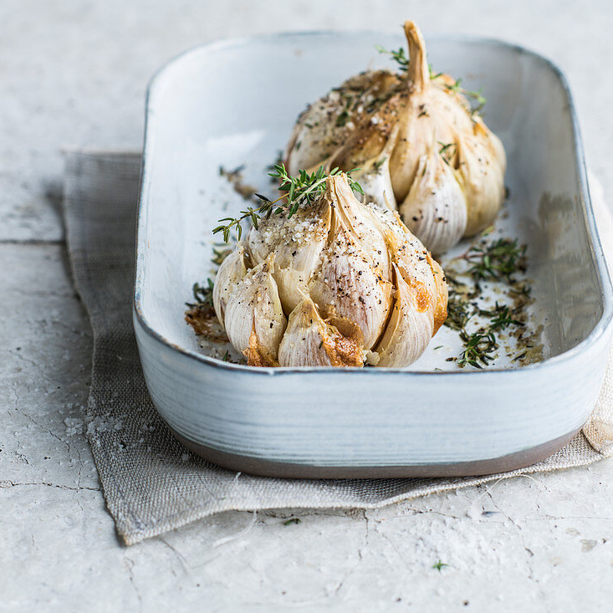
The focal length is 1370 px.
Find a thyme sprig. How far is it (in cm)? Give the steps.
Location: (291, 197)
Edges: (212, 232), (355, 170)
Apparent size = √((355 - 212)² + (232 - 170)²) = 156 px
Real size ≈ 5.1 cm
Depth = focal length · real size / apparent size = 1370 · 5.1 / 156 = 44.8 cm
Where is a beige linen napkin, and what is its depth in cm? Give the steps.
Location: (138, 428)
Edges: (96, 349), (607, 456)
Apparent size = √((607 - 96)² + (456 - 349)²) = 522 px
Real size ≈ 17.1 cm
Depth = focal length · real size / apparent size = 1370 · 17.1 / 522 = 44.9 cm
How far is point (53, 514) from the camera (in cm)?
42.9
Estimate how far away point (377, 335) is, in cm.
43.9
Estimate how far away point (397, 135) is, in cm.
50.2
